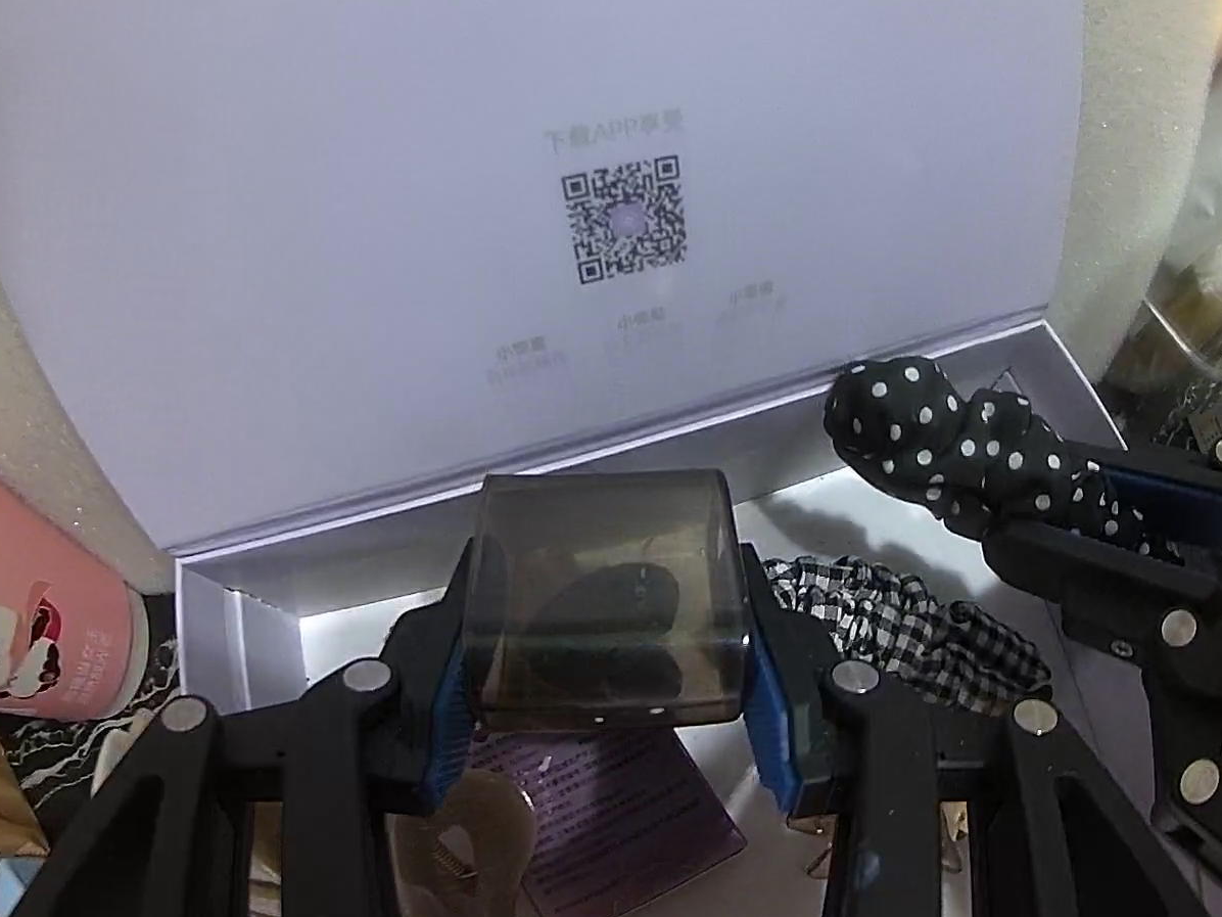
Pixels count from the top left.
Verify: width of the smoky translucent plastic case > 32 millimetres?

Yes.

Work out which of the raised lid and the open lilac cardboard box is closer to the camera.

The raised lid.

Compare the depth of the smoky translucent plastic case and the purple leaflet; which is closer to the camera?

The smoky translucent plastic case.

